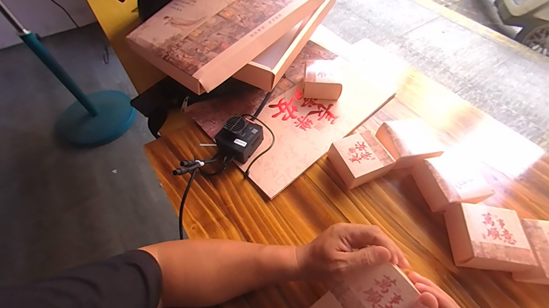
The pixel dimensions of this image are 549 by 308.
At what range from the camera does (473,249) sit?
0.368m

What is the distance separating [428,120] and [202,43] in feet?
1.817

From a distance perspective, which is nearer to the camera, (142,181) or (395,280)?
(395,280)

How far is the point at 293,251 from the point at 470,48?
2592 millimetres

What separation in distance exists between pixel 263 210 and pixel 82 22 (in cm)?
271.2

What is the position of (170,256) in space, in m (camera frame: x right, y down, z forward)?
(-0.147, 0.145, 0.349)

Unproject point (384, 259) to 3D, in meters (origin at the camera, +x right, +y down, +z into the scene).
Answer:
(0.132, 0.128, 0.297)

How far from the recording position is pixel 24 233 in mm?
1262

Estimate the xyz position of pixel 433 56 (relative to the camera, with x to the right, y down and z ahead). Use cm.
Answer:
(129.0, -79.3, 200.2)

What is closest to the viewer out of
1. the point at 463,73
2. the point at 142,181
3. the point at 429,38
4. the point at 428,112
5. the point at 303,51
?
the point at 428,112

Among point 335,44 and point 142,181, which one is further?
point 142,181

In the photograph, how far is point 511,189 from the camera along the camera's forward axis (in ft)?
1.558

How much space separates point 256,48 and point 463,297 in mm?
574

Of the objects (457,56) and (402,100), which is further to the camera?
(457,56)

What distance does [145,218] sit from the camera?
1295mm

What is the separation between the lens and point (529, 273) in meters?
0.375

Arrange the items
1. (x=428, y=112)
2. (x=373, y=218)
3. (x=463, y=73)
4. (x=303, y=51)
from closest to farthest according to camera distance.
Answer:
(x=373, y=218)
(x=428, y=112)
(x=303, y=51)
(x=463, y=73)

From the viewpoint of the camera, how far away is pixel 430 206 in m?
0.451

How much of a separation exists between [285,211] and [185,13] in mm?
512

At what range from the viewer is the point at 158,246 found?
1.179 ft

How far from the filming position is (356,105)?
59.9cm

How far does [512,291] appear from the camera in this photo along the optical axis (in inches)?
15.29

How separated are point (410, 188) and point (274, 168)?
0.272 metres
